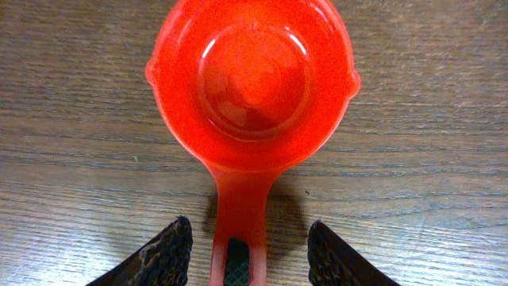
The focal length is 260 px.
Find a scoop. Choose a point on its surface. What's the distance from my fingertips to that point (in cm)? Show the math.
Where the fingertips would meet: pixel (251, 234), depth ≈ 9.5 cm
Scoop: pixel (252, 76), depth ≈ 10.0 cm
Forward = object depth - fingertip depth = 10.0 - 9.5 = 0.5 cm
Right of the fingertips ≈ 0.0 cm
Down from the fingertips ≈ -6.0 cm
Straight-line distance = √(forward² + right² + down²) = √(0.5² + 0.0² + (-6.0)²) = 6.0 cm
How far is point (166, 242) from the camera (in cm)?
7.4
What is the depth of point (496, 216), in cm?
10.0
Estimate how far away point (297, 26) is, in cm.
9.0
